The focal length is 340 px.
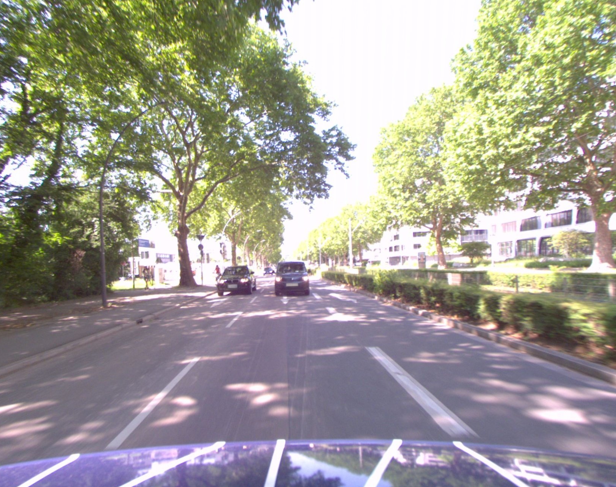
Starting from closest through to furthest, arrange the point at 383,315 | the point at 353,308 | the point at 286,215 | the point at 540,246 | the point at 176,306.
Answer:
the point at 383,315 < the point at 353,308 < the point at 176,306 < the point at 286,215 < the point at 540,246

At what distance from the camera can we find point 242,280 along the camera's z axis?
19.0 metres

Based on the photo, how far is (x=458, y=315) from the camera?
9453mm

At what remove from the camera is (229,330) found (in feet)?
29.3

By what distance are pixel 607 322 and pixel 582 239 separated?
45102mm

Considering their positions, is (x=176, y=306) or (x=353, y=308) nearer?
(x=353, y=308)

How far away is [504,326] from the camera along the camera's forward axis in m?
7.43

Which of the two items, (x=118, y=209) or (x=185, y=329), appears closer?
(x=185, y=329)

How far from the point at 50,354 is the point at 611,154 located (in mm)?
34919

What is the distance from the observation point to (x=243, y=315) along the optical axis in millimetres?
11678

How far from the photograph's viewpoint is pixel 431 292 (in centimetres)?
1096

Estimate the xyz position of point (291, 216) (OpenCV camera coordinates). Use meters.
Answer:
(-2.49, -3.66, 48.87)

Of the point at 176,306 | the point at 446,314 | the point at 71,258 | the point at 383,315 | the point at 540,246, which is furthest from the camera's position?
the point at 540,246

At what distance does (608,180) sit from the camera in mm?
26522

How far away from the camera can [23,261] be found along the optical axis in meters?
13.0

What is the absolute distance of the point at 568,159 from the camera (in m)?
29.4

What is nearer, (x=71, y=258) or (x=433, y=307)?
(x=433, y=307)

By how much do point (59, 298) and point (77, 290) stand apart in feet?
2.93

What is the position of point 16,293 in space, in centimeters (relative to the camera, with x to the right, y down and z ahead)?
(-1237, 210, 1346)

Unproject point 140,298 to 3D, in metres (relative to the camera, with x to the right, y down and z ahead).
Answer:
(-9.02, 2.98, 17.58)

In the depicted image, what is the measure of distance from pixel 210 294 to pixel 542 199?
27.8 metres

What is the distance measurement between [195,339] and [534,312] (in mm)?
6993

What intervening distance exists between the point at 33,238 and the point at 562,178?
111ft
